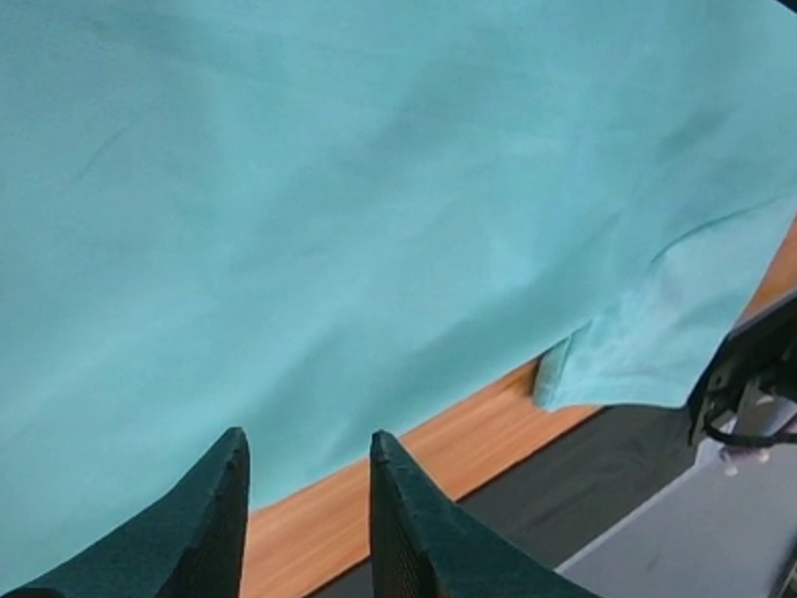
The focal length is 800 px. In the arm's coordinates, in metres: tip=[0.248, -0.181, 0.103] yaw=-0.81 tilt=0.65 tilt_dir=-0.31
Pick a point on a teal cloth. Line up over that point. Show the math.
Teal cloth: at (70, 161)
Where the gripper would land: (117, 260)
Gap right in the picture ≈ -0.009 m
Gap up in the picture ≈ 0.029 m
Picture right, in the arm's axes = (cos(yaw), sin(yaw)) = (cos(-0.81), sin(-0.81)) = (0.689, -0.724)
Picture up, in the arm's axes = (-sin(yaw), cos(yaw)) = (0.724, 0.689)
Move = gap right × picture right + gap up × picture up = -0.009 × (0.689, -0.724) + 0.029 × (0.724, 0.689) = (0.015, 0.026) m
Goal = tip + move = (0.248, -0.181) + (0.015, 0.026) = (0.263, -0.155) m
Length of the move = √(0.015² + 0.026²) = 0.030 m
Lined up before the move (within 0.02 m)? 0.030 ≥ 0.02, so no
